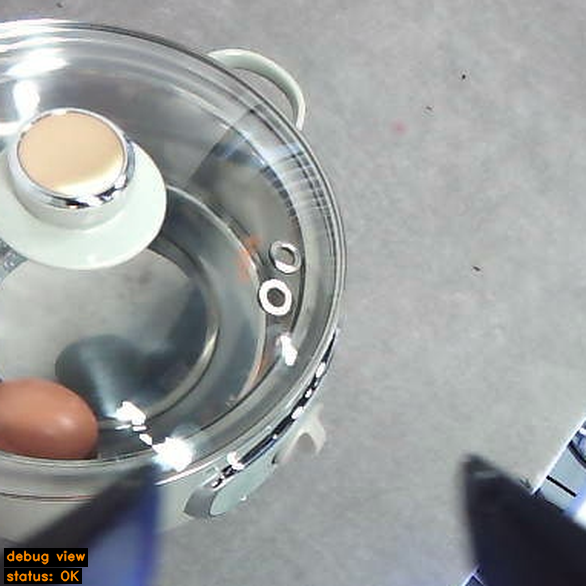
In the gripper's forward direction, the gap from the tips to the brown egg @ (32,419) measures 17.3 cm.
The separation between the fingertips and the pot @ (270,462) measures 21.5 cm.
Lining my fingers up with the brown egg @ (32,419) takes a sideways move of 12.7 cm left.
